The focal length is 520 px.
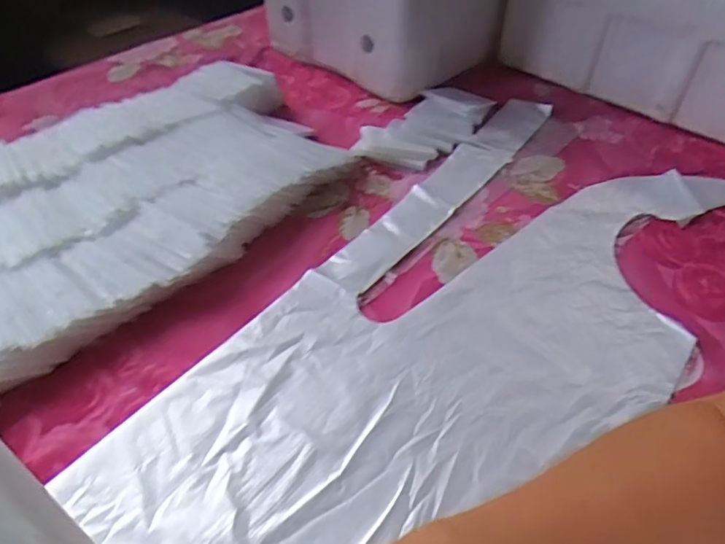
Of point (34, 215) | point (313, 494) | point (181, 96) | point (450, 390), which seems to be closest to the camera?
point (313, 494)

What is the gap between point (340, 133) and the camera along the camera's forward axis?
0.657m

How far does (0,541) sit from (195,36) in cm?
83.8

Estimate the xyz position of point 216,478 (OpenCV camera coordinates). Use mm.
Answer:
(-99, 141, 356)

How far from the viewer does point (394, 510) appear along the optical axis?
1.132 feet

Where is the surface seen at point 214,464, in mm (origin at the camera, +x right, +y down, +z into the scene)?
(-102, 134, 363)

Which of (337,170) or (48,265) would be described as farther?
(337,170)

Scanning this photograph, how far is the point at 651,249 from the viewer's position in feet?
1.730

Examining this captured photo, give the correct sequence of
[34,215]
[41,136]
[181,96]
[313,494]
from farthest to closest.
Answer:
[181,96] > [41,136] > [34,215] > [313,494]

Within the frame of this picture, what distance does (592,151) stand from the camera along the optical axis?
65.4 centimetres

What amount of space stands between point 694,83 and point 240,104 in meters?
0.562

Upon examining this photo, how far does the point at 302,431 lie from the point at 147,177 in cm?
30.1

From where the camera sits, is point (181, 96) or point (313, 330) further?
point (181, 96)

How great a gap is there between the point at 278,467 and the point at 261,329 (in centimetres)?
12.3

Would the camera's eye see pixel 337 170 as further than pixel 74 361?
Yes

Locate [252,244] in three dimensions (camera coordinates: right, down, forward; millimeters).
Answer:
(-108, -27, 514)

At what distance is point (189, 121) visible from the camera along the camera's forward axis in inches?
23.31

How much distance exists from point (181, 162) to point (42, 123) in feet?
0.844

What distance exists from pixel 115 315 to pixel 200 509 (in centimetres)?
17.4

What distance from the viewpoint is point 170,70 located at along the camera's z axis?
0.756 metres

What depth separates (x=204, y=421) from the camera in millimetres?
385

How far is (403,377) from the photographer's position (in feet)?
1.365

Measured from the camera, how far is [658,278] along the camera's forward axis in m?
0.499
